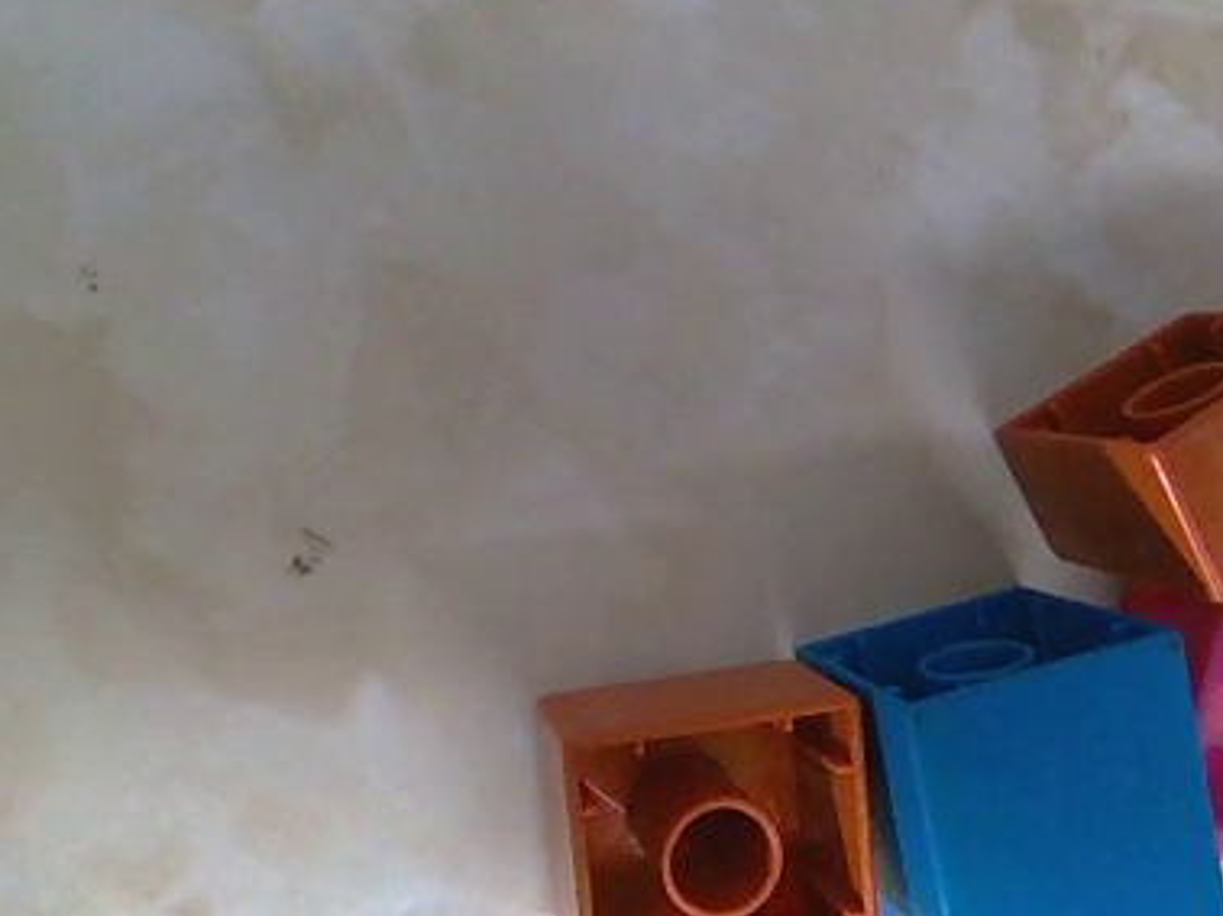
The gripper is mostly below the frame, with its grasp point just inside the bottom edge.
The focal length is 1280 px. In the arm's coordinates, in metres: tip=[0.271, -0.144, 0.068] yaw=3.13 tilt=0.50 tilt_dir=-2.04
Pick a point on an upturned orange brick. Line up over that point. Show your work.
Upturned orange brick: at (710, 846)
Spot straight below the gripper: (486, 724)
Gap right in the picture ≈ 0.022 m
Gap up in the picture ≈ -0.011 m
Picture right, in the arm's axes = (cos(yaw), sin(yaw)) = (cos(3.13), sin(3.13)) = (-1.000, 0.012)
Picture up, in the arm's axes = (-sin(yaw), cos(yaw)) = (-0.012, -1.000)
Move = gap right * picture right + gap up * picture up = 0.022 * (-1.000, 0.012) + (-0.011) * (-0.012, -1.000) = (-0.022, 0.011) m
Target = tip + move = (0.271, -0.144) + (-0.022, 0.011) = (0.249, -0.133) m
Distance to move = sqrt((-0.022)^2 + 0.011^2) = 0.025 m
Already lined up (within 0.02 m)? 0.025 >= 0.02, so no
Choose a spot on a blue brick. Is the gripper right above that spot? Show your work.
Blue brick: at (1027, 817)
Spot straight below the gripper: (486, 724)
Gap right in the picture ≈ 0.049 m
Gap up in the picture ≈ -0.004 m
Picture right, in the arm's axes = (cos(yaw), sin(yaw)) = (cos(3.13), sin(3.13)) = (-1.000, 0.012)
Picture up, in the arm's axes = (-sin(yaw), cos(yaw)) = (-0.012, -1.000)
Move = gap right * picture right + gap up * picture up = 0.049 * (-1.000, 0.012) + (-0.004) * (-0.012, -1.000) = (-0.049, 0.005) m
Target = tip + move = (0.271, -0.144) + (-0.049, 0.005) = (0.222, -0.139) m
Distance to move = sqrt((-0.049)^2 + 0.005^2) = 0.049 m
Lined up (within 0.02 m)? 0.049 >= 0.02, so no
